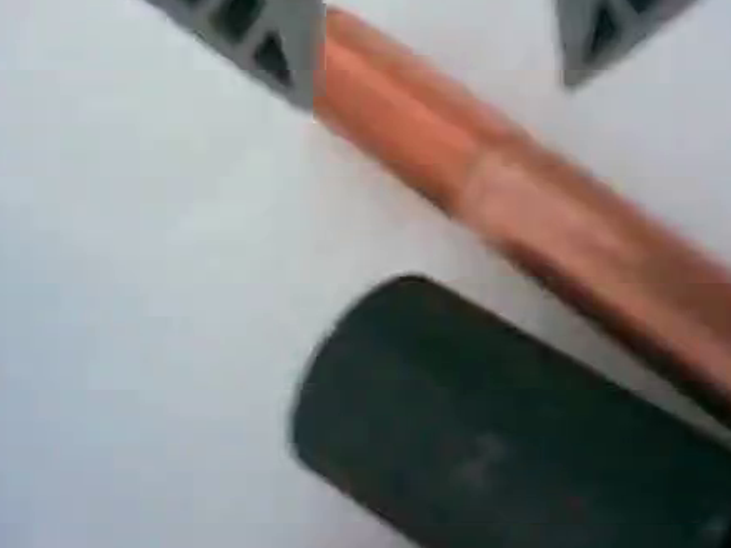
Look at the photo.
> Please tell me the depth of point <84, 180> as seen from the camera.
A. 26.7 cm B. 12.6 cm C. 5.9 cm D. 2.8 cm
B. 12.6 cm
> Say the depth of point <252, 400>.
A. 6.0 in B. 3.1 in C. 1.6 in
A. 6.0 in
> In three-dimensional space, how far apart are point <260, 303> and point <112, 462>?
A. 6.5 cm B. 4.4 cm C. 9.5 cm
B. 4.4 cm
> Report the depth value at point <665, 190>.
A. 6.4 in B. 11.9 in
A. 6.4 in
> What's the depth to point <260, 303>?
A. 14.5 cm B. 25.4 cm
A. 14.5 cm
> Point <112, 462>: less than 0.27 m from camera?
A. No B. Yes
B. Yes
